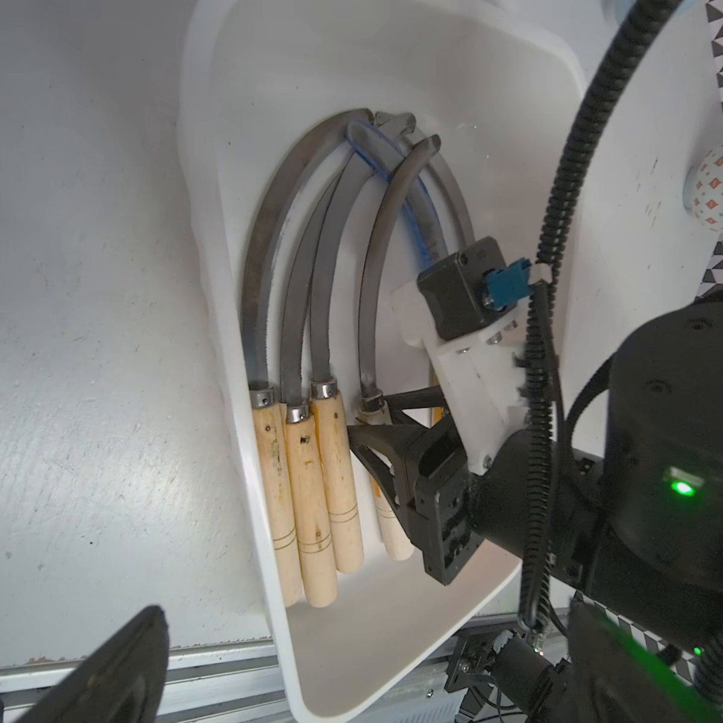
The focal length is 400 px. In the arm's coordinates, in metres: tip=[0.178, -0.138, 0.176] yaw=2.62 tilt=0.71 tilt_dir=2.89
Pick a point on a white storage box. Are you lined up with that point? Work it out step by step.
White storage box: at (283, 61)
Where the gripper would land if lowered straight down: (154, 415)
Error right in the image ≈ 0.076 m
Error up in the image ≈ 0.160 m
Image right, in the arm's axes = (cos(yaw), sin(yaw)) = (cos(2.62), sin(2.62)) = (-0.867, 0.498)
Image up, in the arm's axes = (-sin(yaw), cos(yaw)) = (-0.498, -0.867)
Move = error right × image right + error up × image up = 0.076 × (-0.867, 0.498) + 0.160 × (-0.498, -0.867) = (-0.146, -0.101) m
Goal = tip + move = (0.178, -0.138) + (-0.146, -0.101) = (0.032, -0.239) m
Distance to move = √((-0.146)² + (-0.101)²) = 0.178 m
Lined up (within 0.02 m)? 0.178 ≥ 0.02, so no
